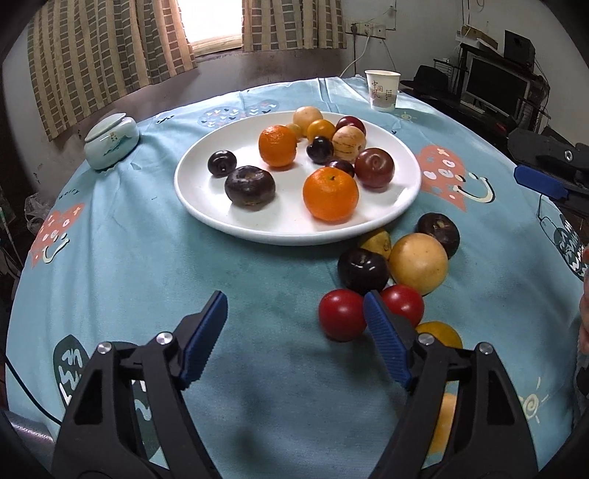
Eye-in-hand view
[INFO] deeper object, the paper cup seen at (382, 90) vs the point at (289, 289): paper cup seen at (382, 90)
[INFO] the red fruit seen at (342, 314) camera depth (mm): 116
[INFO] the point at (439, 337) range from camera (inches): 3.7
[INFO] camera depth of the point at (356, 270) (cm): 13.4
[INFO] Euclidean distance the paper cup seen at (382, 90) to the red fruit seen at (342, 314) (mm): 425
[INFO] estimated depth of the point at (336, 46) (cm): 73.2
